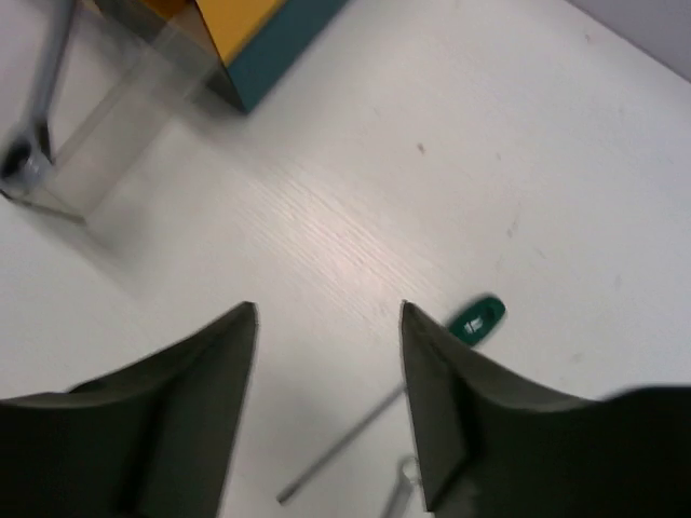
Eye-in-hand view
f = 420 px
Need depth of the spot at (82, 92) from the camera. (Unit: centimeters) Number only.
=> 39.3
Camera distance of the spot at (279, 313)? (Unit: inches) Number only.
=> 14.5
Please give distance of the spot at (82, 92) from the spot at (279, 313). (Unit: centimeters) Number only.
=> 28.0
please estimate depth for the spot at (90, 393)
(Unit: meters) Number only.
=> 0.071
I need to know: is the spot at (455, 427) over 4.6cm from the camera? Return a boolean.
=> true
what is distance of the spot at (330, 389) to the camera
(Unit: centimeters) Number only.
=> 36.0
